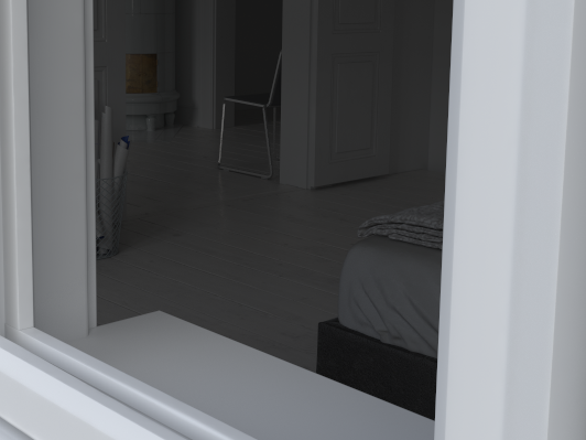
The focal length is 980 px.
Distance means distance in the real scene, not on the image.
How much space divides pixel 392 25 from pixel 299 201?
130 centimetres

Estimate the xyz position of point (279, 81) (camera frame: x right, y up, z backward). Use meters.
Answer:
(-0.08, 0.83, -5.84)

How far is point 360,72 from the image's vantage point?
5.70 m

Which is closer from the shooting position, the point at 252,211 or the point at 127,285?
the point at 127,285

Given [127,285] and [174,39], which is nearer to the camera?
[127,285]

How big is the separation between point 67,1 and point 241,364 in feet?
1.03

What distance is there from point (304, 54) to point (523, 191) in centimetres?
523

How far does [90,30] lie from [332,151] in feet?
16.0

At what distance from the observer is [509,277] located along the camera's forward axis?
0.35 meters

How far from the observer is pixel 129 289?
3673 mm

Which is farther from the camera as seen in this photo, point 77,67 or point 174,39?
point 174,39

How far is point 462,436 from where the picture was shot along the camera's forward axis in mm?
374

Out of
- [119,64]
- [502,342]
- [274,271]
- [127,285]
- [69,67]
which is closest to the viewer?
[502,342]

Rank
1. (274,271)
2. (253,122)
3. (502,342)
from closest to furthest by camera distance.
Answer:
(502,342)
(274,271)
(253,122)

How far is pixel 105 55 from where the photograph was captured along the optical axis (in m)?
4.38

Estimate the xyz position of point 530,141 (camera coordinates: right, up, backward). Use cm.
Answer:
(8, 3, -33)

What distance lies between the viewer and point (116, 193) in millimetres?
4171

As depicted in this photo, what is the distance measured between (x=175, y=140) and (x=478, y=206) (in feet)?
23.3

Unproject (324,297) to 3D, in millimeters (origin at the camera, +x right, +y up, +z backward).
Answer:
(112, -282, -3669)

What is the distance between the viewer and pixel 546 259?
34 centimetres

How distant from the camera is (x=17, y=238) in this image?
656 mm

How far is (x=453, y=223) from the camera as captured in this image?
362 millimetres

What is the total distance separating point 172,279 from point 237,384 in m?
3.13
